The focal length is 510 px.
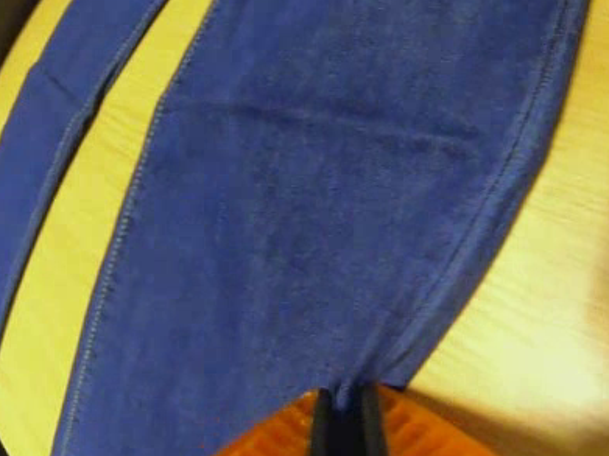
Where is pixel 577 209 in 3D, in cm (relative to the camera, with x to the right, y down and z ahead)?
(7.5, -0.5, 12.3)

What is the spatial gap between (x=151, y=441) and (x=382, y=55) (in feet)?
0.687

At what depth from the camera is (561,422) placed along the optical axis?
113 millimetres

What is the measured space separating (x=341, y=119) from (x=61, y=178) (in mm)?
231

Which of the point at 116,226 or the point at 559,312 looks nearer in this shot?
the point at 559,312

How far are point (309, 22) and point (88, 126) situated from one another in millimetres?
190

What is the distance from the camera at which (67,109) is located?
337mm

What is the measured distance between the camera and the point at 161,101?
257mm

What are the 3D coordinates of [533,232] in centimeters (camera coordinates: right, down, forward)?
(6.4, 0.2, 13.0)

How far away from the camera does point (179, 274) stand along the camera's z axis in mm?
210

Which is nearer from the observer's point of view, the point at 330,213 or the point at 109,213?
the point at 330,213

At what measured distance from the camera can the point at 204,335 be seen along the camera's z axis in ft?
0.635

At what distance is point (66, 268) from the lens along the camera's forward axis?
28.5 centimetres

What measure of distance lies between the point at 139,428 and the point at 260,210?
0.132 m

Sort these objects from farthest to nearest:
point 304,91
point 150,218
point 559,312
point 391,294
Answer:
1. point 150,218
2. point 304,91
3. point 391,294
4. point 559,312

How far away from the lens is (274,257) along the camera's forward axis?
0.179 m

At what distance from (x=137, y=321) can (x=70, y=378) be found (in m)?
0.083

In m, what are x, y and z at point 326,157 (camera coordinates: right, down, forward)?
(0.008, -0.028, 0.176)

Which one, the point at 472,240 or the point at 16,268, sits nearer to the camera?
the point at 472,240

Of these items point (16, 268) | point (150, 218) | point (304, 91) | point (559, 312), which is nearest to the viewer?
point (559, 312)

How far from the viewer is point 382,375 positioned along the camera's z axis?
0.145 m

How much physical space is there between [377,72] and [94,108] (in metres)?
0.222

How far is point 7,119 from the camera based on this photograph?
465mm
